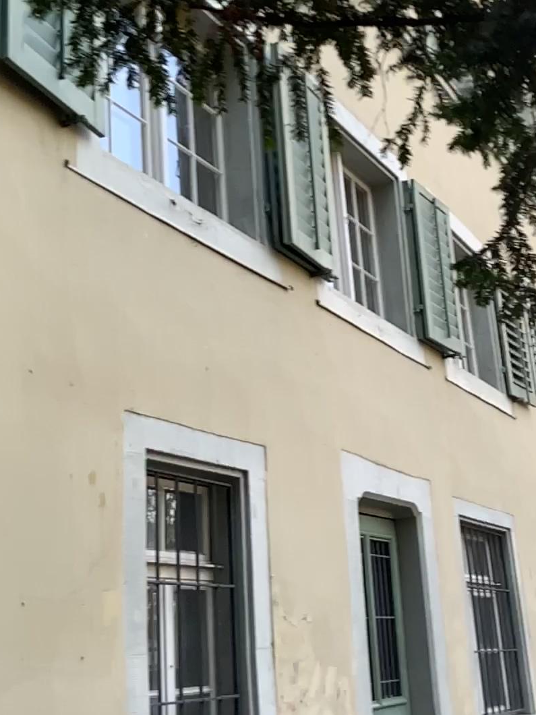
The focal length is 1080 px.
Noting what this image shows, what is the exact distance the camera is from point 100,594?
4.02 m

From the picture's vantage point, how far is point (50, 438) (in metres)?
3.90

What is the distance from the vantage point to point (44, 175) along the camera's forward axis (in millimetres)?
4130

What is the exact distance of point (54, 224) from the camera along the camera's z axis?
13.6 feet

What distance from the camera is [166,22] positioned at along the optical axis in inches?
71.8

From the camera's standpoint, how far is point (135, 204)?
4672 millimetres

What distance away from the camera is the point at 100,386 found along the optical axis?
4.23m

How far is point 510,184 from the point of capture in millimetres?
1916

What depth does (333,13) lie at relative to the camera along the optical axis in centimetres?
178
